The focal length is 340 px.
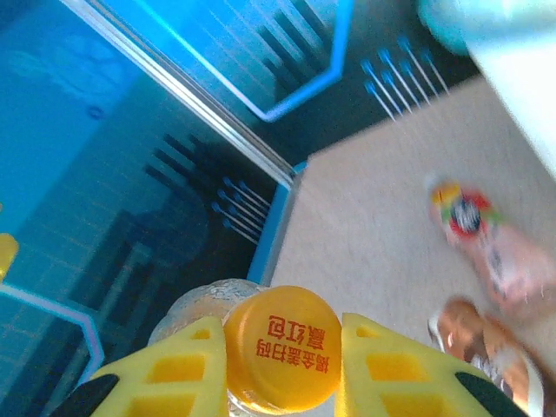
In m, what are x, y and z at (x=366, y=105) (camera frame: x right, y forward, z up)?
(0.175, 0.685, 0.215)

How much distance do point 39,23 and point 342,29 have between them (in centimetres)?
53.1

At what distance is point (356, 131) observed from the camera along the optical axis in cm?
74.6

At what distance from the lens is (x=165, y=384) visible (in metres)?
0.061

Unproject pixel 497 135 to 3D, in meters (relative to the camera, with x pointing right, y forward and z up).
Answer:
(0.311, 0.480, 0.108)

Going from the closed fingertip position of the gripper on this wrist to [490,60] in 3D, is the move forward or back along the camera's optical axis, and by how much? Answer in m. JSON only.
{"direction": "forward", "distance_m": 0.118}

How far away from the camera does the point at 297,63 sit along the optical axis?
65.2cm

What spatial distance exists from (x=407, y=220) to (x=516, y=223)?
0.480 feet

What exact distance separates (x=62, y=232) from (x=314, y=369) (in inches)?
22.95

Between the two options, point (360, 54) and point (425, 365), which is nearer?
point (425, 365)

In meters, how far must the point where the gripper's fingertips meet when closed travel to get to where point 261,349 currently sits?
0.014

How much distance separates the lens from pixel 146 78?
2.344 feet

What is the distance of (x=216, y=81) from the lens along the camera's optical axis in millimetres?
739

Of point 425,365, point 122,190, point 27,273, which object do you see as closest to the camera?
point 425,365

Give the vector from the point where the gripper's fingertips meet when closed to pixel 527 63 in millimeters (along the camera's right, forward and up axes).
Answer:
(145, 106, 122)

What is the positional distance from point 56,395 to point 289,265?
418 millimetres

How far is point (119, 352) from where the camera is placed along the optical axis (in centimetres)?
55.6

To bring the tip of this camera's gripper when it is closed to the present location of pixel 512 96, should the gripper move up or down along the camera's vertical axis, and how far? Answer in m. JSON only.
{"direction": "up", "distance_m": 0.117}

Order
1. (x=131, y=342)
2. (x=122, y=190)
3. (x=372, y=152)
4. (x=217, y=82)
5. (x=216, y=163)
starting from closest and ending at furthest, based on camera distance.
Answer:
1. (x=131, y=342)
2. (x=122, y=190)
3. (x=372, y=152)
4. (x=217, y=82)
5. (x=216, y=163)

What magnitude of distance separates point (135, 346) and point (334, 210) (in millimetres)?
428

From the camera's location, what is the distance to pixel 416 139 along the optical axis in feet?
1.971

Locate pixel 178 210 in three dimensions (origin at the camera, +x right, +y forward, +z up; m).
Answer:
(-0.205, 0.692, 0.003)

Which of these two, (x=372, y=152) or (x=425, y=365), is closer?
(x=425, y=365)

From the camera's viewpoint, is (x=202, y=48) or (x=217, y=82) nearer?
(x=202, y=48)

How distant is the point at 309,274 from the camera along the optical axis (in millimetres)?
605

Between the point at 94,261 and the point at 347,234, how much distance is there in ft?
1.414

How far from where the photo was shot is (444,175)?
20.07 inches
